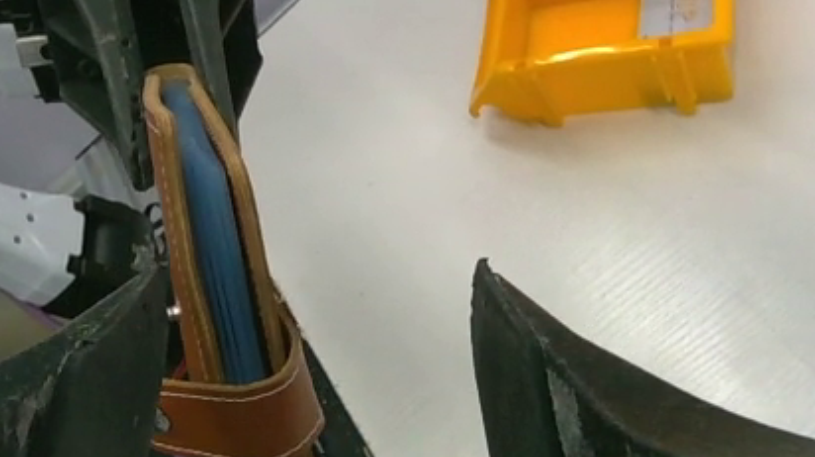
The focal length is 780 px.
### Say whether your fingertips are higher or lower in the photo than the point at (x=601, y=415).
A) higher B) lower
A)

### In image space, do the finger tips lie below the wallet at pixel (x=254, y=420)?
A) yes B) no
B)

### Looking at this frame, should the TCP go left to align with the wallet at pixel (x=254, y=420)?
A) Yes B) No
A)

